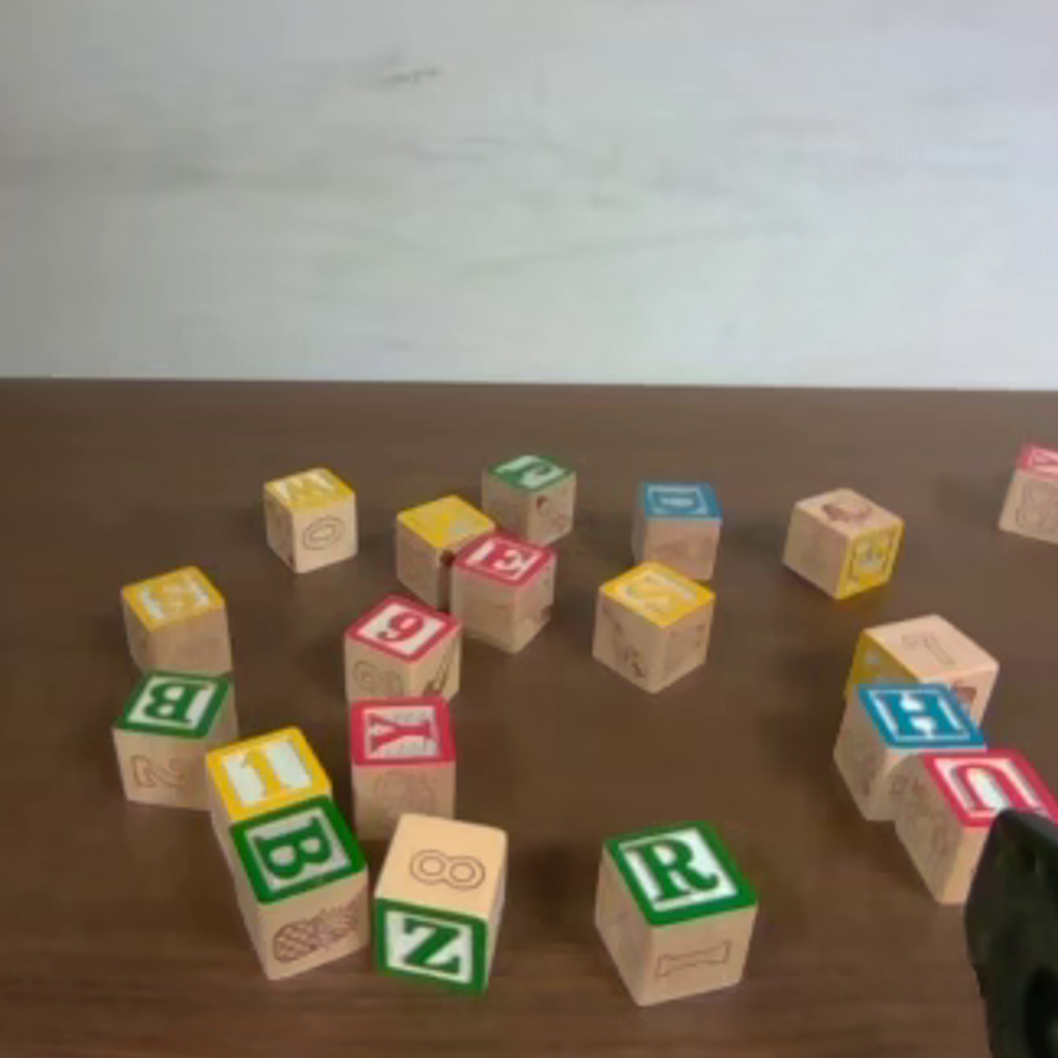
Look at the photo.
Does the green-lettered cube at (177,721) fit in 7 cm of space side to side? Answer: Yes
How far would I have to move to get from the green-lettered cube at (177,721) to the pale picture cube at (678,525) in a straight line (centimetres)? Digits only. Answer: 21.6
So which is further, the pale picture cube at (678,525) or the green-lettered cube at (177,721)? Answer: pale picture cube
